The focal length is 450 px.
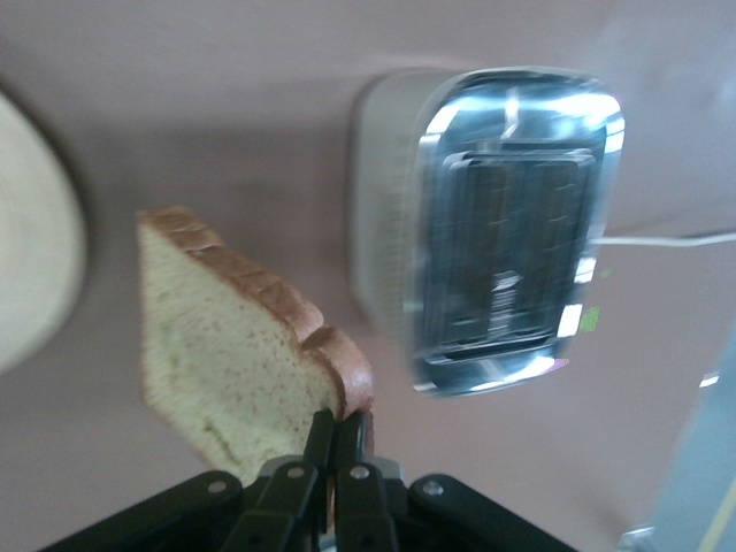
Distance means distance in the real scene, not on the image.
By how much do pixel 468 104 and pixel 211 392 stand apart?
0.218m

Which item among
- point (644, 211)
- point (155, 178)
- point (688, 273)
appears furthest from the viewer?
point (688, 273)

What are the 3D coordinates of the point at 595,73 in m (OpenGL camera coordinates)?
(0.247, 0.226, -0.487)

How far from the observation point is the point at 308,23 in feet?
1.275

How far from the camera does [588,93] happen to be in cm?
29.1

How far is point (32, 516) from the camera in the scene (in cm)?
49.9

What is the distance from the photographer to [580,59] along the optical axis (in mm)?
475

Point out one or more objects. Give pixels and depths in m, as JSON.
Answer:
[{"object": "bread", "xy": [224, 351], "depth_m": 0.184}, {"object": "chrome-topped toaster", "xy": [506, 224], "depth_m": 0.317}]

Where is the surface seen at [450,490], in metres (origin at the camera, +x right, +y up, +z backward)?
(0.019, -0.052, -0.108)

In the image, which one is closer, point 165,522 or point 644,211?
point 165,522

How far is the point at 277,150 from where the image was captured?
1.386ft

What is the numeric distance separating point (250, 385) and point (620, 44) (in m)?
0.534

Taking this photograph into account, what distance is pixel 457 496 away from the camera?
106 millimetres

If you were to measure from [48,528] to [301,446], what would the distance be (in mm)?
542

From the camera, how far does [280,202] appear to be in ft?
1.450

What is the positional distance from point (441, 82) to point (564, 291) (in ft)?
0.637

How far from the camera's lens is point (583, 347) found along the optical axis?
655 mm

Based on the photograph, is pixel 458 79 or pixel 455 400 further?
pixel 455 400
